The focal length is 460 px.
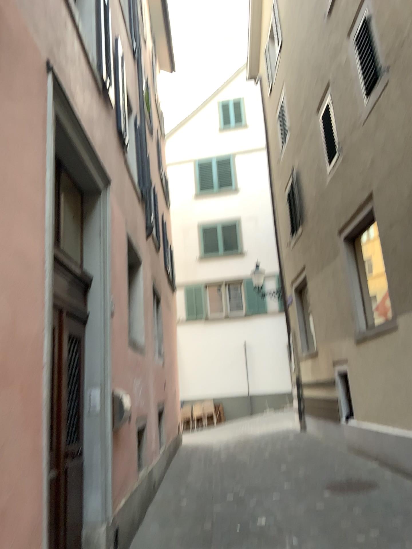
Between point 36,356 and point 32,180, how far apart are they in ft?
3.08

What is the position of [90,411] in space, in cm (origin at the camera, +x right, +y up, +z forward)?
(-93, -110, 366)

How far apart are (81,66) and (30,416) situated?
290 centimetres

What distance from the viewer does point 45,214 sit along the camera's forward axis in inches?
103

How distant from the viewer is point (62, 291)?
332 cm

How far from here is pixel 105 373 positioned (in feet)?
12.8

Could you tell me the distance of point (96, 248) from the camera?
14.0 feet

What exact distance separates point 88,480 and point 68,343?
1043mm

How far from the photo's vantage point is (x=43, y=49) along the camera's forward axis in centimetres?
283

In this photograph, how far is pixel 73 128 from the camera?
3.45 meters

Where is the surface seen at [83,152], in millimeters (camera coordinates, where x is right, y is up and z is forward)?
(-994, 975, 3719)

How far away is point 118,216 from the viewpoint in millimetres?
4906

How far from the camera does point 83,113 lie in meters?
3.71

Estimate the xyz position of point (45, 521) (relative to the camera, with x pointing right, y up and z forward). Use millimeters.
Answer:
(-807, -1239, 2297)

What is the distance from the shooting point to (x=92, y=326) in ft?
12.9
